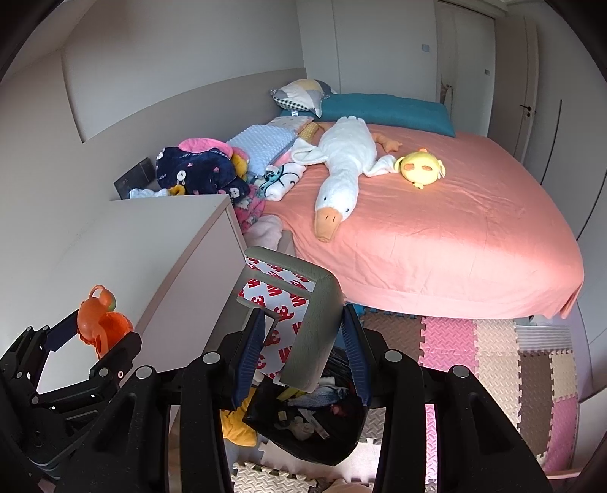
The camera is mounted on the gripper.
From where this photo was taken, how far away is pixel column 351, row 261 in centimetres?
82.2
closer one? pixel column 428, row 321 / pixel column 278, row 233
pixel column 278, row 233
Where in the image do you see the grey foam corner guard, and how far from the camera (in centimetres)?
column 319, row 303, 10.2 cm
